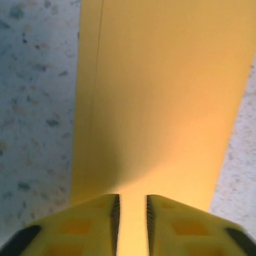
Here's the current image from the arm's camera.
the paper at (167, 96) distance (gripper tips) = 0.05 m
